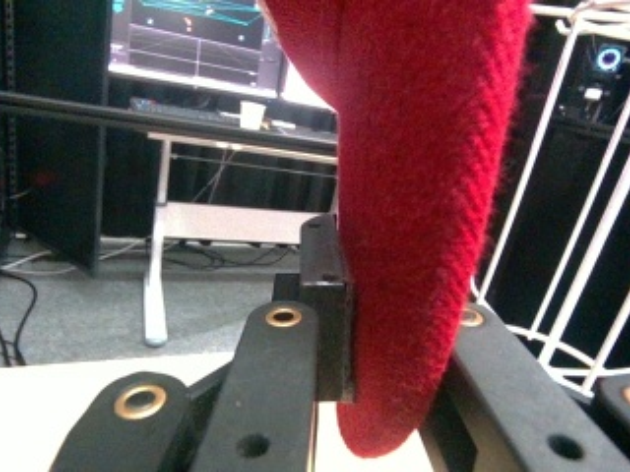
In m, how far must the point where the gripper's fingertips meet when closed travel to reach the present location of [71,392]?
0.423

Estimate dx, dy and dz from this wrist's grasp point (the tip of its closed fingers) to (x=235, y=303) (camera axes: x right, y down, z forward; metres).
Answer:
(-0.330, 0.267, 1.611)

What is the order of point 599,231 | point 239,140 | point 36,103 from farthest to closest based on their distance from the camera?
point 239,140
point 36,103
point 599,231

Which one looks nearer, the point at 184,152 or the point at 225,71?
the point at 225,71

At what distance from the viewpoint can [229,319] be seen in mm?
1607

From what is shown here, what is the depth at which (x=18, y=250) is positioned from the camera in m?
1.721

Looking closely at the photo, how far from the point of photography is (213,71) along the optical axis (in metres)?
1.529

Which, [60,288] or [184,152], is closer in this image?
[60,288]

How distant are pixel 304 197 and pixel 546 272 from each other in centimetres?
102.2

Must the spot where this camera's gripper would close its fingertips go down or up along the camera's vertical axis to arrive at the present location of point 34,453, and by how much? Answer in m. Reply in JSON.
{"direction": "down", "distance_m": 0.175}

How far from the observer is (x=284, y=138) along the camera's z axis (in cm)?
109.4

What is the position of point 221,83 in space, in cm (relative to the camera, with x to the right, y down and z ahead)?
(-34.1, -55.7, 155.4)

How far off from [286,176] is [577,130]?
1099 mm

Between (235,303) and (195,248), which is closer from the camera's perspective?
(235,303)

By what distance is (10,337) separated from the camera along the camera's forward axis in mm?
1268

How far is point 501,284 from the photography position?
5.088 ft

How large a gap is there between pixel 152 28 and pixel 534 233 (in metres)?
1.463

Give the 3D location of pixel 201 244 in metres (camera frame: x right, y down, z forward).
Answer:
(-0.571, 0.045, 2.152)

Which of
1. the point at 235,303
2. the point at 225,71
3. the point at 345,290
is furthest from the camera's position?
the point at 235,303

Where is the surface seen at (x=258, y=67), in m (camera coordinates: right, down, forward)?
(-0.206, -0.620, 1.569)

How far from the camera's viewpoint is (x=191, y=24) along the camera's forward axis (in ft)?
4.763

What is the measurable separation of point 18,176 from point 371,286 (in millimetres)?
2007

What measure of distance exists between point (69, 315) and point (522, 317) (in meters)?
1.556

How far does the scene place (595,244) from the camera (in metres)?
0.230

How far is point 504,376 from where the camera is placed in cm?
6.1

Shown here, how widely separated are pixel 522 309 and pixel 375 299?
5.312 ft

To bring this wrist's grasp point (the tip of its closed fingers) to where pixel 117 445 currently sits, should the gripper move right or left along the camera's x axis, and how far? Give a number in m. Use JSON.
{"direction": "left", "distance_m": 0.031}
